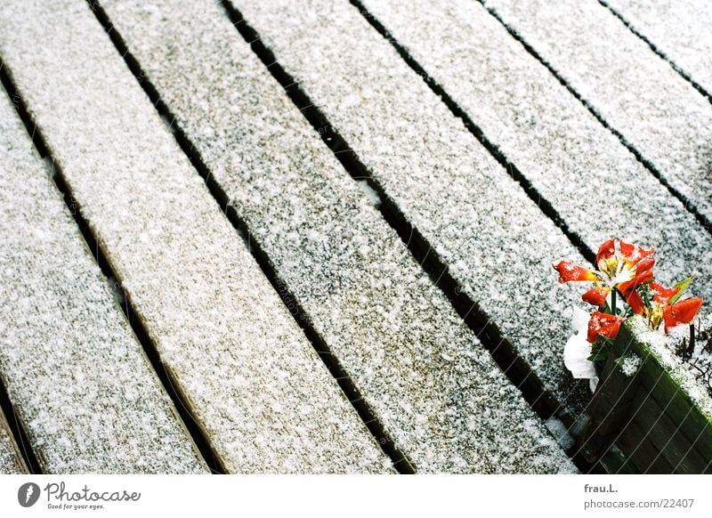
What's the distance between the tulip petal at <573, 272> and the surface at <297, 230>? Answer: 0.41 metres
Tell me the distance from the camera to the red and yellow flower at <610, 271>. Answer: 1.00 metres
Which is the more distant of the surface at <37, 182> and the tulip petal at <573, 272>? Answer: The surface at <37, 182>
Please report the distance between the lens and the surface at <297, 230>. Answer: 1.29 metres
